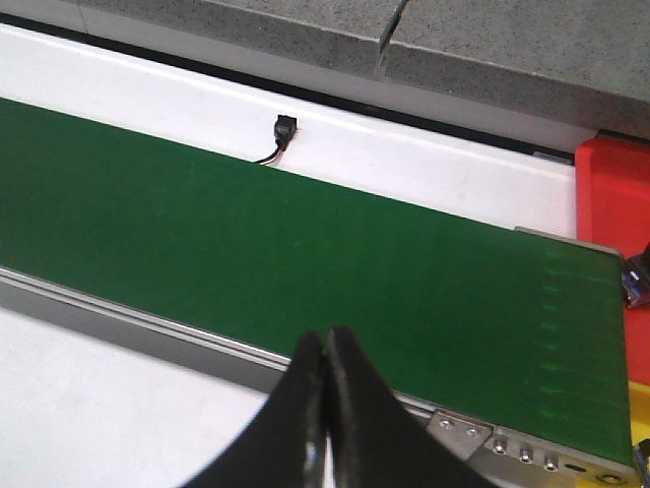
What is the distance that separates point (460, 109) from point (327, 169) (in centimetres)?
15.2

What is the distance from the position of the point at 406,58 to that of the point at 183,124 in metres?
0.239

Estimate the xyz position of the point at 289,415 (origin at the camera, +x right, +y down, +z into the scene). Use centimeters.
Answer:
(-0.5, 2.8, 7.8)

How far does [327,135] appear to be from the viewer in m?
0.531

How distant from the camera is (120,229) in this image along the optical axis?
1.176ft

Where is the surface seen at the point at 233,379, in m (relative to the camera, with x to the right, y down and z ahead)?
(-0.064, 0.106, 0.361)

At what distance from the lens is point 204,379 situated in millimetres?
365

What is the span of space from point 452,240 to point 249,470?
32.0 cm

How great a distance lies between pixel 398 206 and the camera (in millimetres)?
381

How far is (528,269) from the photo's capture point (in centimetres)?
35.2

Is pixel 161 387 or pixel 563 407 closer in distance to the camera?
pixel 563 407

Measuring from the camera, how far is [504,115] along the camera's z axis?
19.93 inches

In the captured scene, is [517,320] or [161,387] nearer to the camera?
[517,320]

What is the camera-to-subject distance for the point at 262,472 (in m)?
0.063

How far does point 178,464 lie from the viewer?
330 mm

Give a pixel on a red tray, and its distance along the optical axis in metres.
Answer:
(614,188), 0.500 metres

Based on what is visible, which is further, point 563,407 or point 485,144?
point 485,144

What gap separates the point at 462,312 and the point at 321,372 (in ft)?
0.842
